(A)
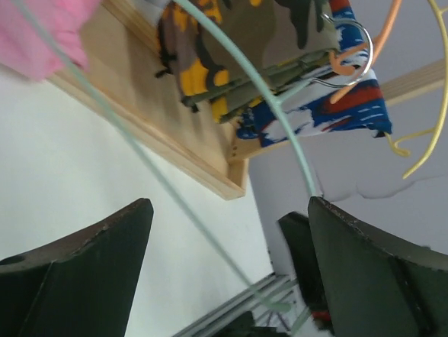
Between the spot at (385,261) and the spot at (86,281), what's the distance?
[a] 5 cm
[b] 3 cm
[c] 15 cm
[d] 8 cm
[d] 8 cm
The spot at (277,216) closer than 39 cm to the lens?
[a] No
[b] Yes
[a] No
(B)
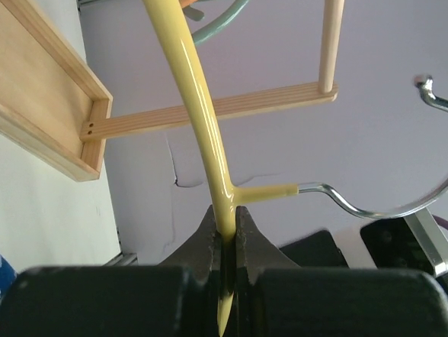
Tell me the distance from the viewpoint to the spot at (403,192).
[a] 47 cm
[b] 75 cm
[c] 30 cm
[b] 75 cm
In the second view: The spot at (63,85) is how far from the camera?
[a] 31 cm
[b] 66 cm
[b] 66 cm
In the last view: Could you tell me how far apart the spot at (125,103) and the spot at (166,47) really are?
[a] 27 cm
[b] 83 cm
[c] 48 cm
[b] 83 cm
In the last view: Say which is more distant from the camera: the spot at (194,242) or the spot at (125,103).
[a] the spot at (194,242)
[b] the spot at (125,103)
[b] the spot at (125,103)
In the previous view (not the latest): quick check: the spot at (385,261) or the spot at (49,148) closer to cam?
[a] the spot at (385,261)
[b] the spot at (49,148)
[a] the spot at (385,261)
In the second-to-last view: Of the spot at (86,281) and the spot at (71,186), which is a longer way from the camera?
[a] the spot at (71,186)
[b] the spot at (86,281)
[a] the spot at (71,186)
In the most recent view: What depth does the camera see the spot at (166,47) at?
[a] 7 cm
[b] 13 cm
[a] 7 cm
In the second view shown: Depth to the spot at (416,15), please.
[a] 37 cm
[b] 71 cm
[b] 71 cm
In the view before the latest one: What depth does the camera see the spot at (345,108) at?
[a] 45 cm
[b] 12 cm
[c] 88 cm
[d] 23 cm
[a] 45 cm
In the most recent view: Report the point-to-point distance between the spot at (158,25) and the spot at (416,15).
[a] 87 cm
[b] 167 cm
[a] 87 cm
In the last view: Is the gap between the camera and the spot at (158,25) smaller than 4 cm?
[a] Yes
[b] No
[b] No
